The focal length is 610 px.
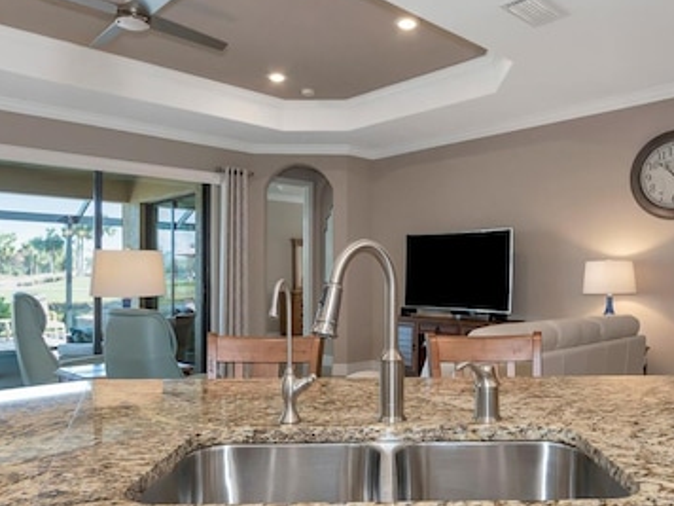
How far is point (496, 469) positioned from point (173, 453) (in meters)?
0.59

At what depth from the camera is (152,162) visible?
234 inches

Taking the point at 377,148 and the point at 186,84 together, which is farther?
the point at 377,148

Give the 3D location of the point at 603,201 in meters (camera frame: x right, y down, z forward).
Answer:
(2.11, -0.40, 4.73)

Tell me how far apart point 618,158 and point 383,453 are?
4.26m

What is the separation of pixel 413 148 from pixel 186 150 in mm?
2226

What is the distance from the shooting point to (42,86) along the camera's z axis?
15.6ft

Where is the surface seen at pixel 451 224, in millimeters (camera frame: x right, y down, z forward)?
(1122, -266, 5908)

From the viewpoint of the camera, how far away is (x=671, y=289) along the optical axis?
4249mm

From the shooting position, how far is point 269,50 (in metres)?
4.59

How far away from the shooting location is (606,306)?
14.6 feet

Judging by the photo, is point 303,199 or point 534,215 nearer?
point 534,215

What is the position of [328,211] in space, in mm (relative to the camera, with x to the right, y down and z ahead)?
(-86, -501, 7766)

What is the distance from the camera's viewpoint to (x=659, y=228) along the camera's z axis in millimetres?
4358

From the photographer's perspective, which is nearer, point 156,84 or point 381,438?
point 381,438

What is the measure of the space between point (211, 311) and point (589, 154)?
3.81 m

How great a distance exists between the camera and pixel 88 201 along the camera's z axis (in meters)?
6.11

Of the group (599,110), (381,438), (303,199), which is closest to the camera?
(381,438)

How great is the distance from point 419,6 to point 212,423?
267cm

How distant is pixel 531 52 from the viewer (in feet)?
12.5

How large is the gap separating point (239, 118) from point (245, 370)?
3734 millimetres

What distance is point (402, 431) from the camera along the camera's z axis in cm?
113

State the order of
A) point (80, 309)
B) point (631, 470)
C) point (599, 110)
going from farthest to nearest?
point (80, 309), point (599, 110), point (631, 470)
